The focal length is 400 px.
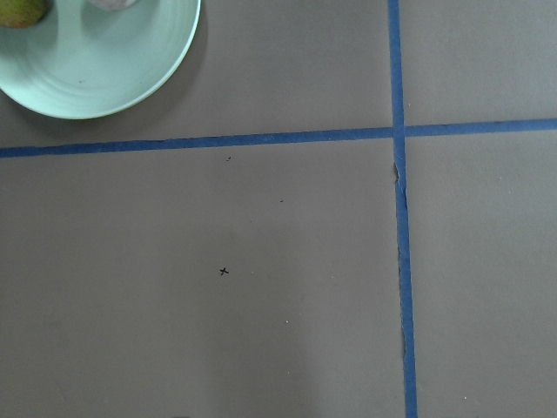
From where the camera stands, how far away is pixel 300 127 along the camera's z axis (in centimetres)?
38.0

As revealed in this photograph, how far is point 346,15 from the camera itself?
38.1 centimetres

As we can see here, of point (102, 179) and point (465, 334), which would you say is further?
point (102, 179)

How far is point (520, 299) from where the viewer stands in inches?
13.96

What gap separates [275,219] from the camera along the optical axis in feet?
1.238

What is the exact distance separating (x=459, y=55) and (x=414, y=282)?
213mm

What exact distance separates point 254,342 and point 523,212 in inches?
10.61

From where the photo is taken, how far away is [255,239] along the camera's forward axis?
1.241 feet

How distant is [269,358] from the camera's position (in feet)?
1.218

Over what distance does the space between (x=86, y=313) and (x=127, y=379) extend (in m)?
0.074

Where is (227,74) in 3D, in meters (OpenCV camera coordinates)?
(-0.050, -0.128, 0.387)

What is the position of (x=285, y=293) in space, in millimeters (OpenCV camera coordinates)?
(6, 80, 373)

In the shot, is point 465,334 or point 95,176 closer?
point 465,334

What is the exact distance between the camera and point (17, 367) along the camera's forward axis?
39.1 cm

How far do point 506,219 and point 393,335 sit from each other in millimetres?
145

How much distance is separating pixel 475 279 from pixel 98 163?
1.215ft

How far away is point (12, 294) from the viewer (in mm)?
396

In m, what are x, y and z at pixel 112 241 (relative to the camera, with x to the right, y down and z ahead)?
(-0.162, 0.033, 0.390)

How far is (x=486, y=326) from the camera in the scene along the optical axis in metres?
0.356

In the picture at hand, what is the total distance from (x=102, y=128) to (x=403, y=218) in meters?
0.302

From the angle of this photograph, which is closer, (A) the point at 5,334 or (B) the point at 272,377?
(B) the point at 272,377
